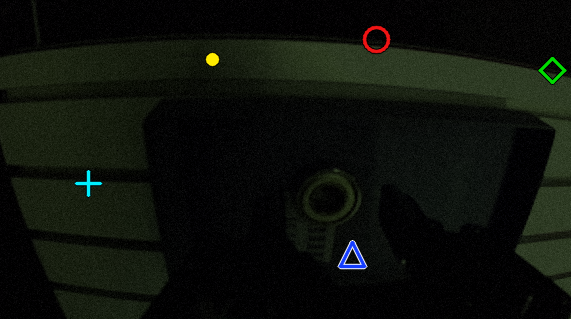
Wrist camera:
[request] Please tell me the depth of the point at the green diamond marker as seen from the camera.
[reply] 18.1 cm.
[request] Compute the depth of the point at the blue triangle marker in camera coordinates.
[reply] 21.6 cm.
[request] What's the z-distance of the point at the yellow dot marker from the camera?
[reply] 17.0 cm.
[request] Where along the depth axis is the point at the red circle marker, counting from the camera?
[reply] 17.2 cm.
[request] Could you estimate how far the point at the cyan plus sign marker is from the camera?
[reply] 19.4 cm.
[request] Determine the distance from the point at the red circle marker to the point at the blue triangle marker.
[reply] 12.5 cm.
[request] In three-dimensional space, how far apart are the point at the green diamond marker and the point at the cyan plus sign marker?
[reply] 29.2 cm.
